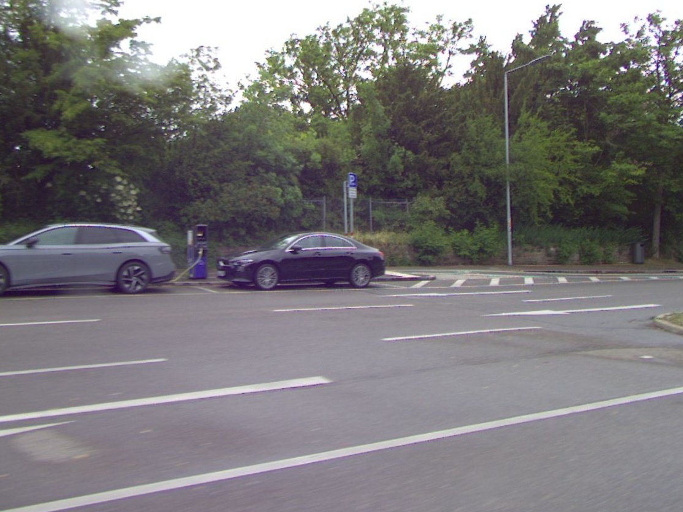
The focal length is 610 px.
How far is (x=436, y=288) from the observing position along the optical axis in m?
15.2

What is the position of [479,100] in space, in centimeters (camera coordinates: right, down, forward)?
(690, -763, 3166)

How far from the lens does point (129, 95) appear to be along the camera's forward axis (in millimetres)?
18717

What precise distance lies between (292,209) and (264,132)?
3.31m

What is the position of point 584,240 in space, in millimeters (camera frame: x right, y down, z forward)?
(11247, -770, 30347)

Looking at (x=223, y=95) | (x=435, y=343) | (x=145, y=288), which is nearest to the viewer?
(x=435, y=343)

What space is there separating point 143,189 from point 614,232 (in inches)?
898

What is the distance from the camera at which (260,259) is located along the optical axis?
14.9 meters

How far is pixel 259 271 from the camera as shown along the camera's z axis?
48.6 feet

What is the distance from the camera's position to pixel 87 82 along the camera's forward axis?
17071 millimetres

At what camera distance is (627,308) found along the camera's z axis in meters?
12.6

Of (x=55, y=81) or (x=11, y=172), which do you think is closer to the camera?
(x=55, y=81)

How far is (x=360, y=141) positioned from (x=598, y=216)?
1490 centimetres

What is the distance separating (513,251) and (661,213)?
1062 cm

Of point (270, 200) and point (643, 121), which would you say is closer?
point (270, 200)

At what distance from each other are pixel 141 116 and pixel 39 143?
225 inches

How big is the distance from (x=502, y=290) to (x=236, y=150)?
38.5 ft

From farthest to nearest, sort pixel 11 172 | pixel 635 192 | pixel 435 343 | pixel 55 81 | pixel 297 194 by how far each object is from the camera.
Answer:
pixel 635 192 > pixel 297 194 > pixel 11 172 > pixel 55 81 > pixel 435 343

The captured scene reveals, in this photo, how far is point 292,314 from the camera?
9.90 meters

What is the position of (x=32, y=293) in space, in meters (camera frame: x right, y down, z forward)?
(-6.27, 0.74, 11.67)

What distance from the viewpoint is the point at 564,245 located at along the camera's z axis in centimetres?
2938

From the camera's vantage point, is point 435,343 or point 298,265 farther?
point 298,265

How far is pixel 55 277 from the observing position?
40.4 ft
